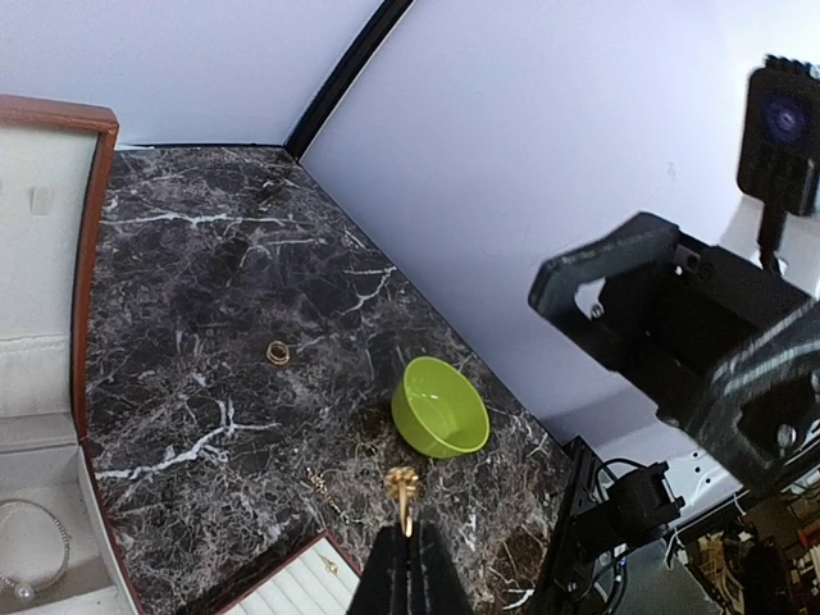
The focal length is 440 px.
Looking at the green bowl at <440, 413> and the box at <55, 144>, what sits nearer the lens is the box.
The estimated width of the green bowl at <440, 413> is 0.107 metres.
